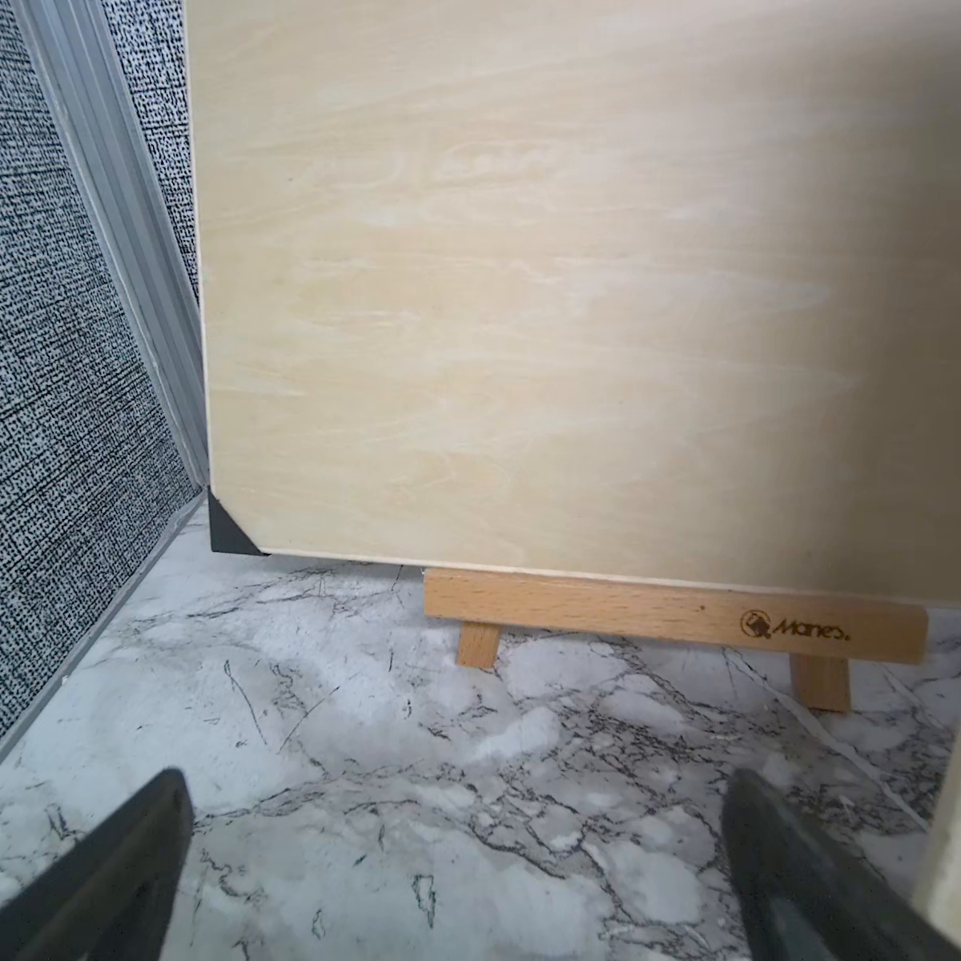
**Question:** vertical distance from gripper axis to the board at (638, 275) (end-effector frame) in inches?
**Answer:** 2.5 inches up

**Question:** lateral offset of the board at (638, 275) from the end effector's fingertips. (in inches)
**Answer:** 3.1 inches right

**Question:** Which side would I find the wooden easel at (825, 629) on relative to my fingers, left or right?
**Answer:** Right

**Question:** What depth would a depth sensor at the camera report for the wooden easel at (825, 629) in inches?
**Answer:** 8.1 inches

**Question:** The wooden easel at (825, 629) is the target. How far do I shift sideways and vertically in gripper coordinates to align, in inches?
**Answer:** 5.7 inches right / 2.0 inches down

